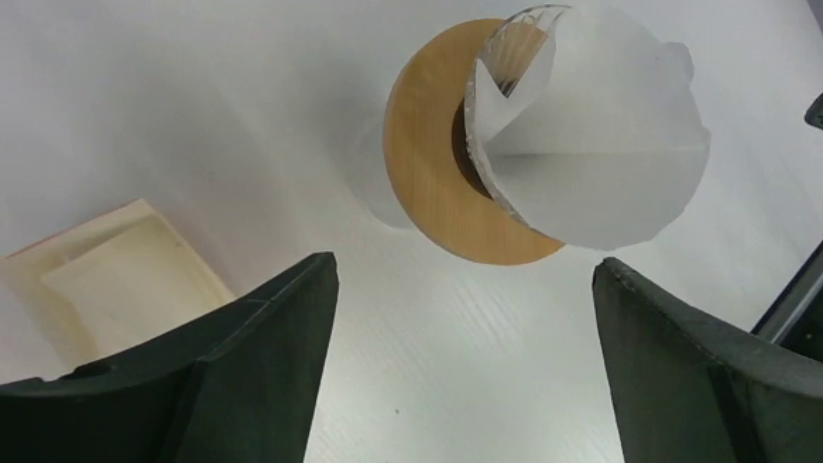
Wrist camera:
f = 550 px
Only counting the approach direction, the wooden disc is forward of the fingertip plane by 7.6 cm.
